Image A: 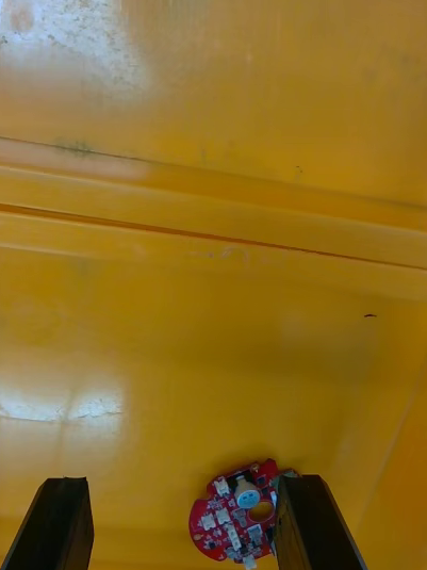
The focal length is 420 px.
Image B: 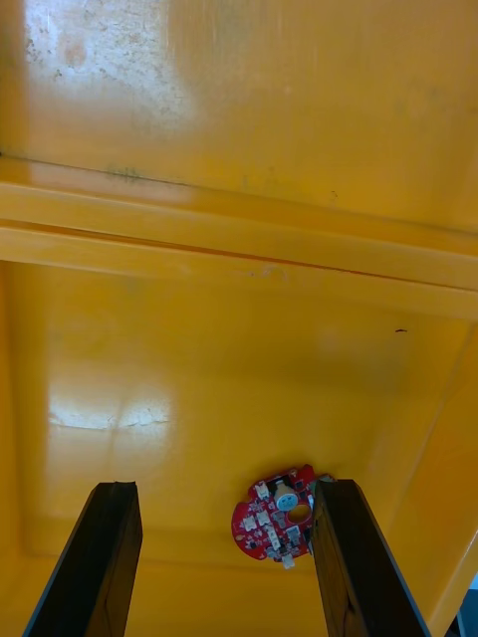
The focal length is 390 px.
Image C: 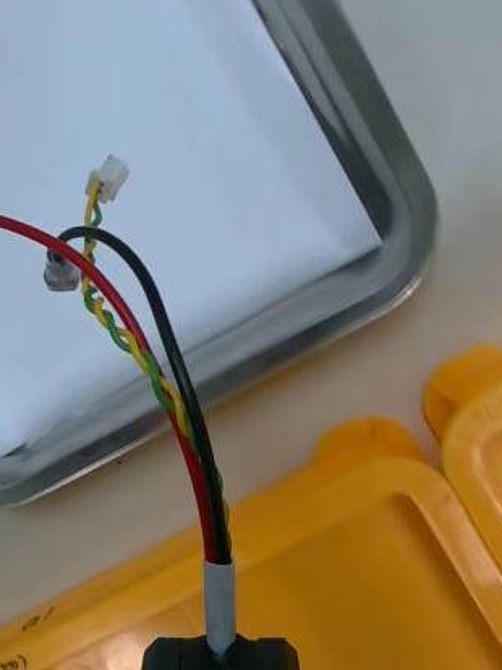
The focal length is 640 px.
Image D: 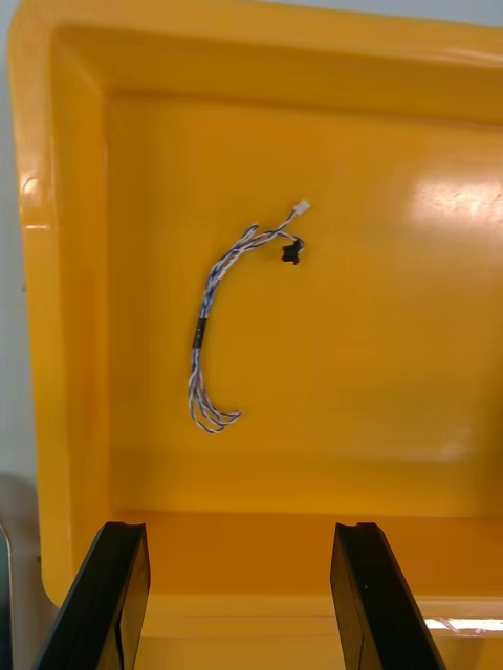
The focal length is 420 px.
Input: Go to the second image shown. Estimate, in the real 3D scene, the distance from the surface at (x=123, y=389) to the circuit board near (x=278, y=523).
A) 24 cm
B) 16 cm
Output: B) 16 cm
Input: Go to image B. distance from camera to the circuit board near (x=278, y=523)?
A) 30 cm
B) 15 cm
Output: A) 30 cm
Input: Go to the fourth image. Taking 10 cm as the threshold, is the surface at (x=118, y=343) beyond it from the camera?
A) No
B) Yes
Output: B) Yes
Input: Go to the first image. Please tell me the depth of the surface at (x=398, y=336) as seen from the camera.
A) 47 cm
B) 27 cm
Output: B) 27 cm
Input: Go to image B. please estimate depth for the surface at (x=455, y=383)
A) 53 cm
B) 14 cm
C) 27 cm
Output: C) 27 cm
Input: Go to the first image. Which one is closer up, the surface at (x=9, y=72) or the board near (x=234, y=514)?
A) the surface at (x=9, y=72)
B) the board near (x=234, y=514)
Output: A) the surface at (x=9, y=72)
